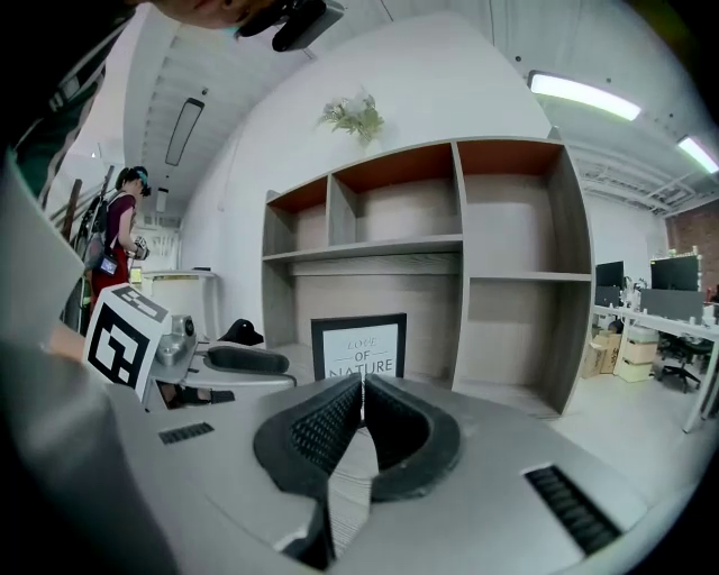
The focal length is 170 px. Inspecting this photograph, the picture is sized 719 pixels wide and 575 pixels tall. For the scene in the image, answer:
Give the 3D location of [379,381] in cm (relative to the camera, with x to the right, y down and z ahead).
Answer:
(1.1, 5.6, 9.4)

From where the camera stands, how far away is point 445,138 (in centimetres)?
38.0

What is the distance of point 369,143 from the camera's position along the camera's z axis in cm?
43.3

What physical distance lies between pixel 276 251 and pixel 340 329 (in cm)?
52.7

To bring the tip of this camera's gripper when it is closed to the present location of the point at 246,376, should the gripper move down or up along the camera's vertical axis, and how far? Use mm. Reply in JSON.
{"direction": "down", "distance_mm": 28}

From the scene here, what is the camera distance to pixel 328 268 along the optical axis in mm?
574

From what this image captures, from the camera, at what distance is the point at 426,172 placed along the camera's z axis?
1.280 ft

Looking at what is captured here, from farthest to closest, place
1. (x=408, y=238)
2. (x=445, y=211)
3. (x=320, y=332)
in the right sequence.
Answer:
(x=445, y=211) → (x=408, y=238) → (x=320, y=332)

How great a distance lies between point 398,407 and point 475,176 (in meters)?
0.539

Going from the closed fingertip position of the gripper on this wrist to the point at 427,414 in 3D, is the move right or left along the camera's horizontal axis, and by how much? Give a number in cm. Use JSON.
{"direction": "right", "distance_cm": 3.3}

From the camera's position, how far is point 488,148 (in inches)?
10.12

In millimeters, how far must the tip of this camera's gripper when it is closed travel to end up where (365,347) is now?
154

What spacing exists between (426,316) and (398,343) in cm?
19.4

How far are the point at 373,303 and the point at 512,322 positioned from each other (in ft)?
1.240

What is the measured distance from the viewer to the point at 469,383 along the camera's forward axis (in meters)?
0.370

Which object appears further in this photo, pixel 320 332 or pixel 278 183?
pixel 278 183

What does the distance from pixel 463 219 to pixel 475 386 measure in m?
0.410

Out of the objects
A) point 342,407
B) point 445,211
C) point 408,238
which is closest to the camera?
point 342,407

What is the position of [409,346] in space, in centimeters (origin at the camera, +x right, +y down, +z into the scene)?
(13.6, 16.6, 45.7)

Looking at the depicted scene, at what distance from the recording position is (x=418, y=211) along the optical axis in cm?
44.0

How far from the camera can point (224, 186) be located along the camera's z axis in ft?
3.916

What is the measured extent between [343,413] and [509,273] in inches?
18.18

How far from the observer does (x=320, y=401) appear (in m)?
0.069

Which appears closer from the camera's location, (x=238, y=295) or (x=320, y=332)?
(x=320, y=332)

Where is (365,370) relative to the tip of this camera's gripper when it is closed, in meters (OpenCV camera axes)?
(0.014, 0.080, 0.152)

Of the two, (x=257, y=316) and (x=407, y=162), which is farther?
(x=257, y=316)

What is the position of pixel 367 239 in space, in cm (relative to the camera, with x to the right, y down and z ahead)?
(2.0, -15.0, 51.5)
